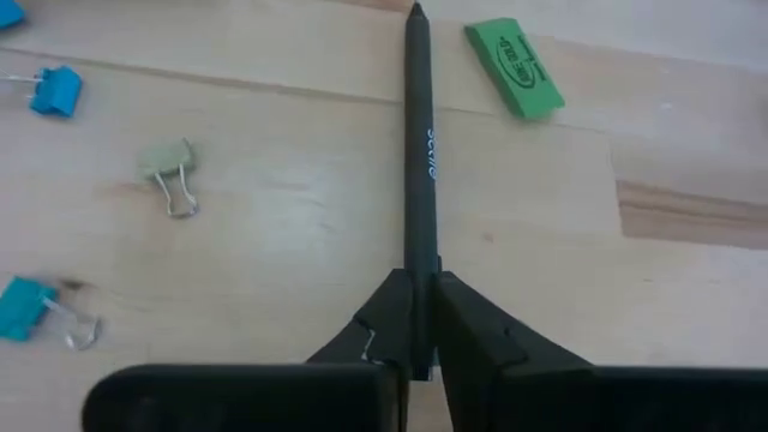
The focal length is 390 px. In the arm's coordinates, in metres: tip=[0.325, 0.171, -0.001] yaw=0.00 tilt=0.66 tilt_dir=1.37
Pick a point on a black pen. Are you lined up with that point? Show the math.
Black pen: at (418, 143)
Where the gripper would land, going straight down: (410, 290)
Offset right in the picture ≈ 0.003 m
Offset up in the picture ≈ 0.049 m
Picture right, in the arm's axes = (cos(yaw), sin(yaw)) = (cos(0.00), sin(0.00)) = (1.000, 0.000)
Picture up, in the arm's axes = (-sin(yaw), cos(yaw)) = (0.000, 1.000)
Move = offset right * picture right + offset up * picture up = 0.003 * (1.000, 0.000) + 0.049 * (0.000, 1.000) = (0.003, 0.049) m
Target = tip + move = (0.325, 0.171) + (0.003, 0.049) = (0.328, 0.220) m
Length of the move = sqrt(0.003^2 + 0.049^2) = 0.049 m
Lined up (within 0.02 m)? 0.049 >= 0.02, so no
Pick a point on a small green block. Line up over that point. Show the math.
Small green block: at (514, 51)
Where the gripper would land, going straight down: (410, 290)
Offset right in the picture ≈ 0.044 m
Offset up in the picture ≈ 0.094 m
Picture right, in the arm's axes = (cos(yaw), sin(yaw)) = (cos(0.00), sin(0.00)) = (1.000, 0.000)
Picture up, in the arm's axes = (-sin(yaw), cos(yaw)) = (0.000, 1.000)
Move = offset right * picture right + offset up * picture up = 0.044 * (1.000, 0.000) + 0.094 * (0.000, 1.000) = (0.044, 0.094) m
Target = tip + move = (0.325, 0.171) + (0.044, 0.094) = (0.369, 0.265) m
Length of the move = sqrt(0.044^2 + 0.094^2) = 0.104 m
Already lined up (within 0.02 m)? 0.104 >= 0.02, so no
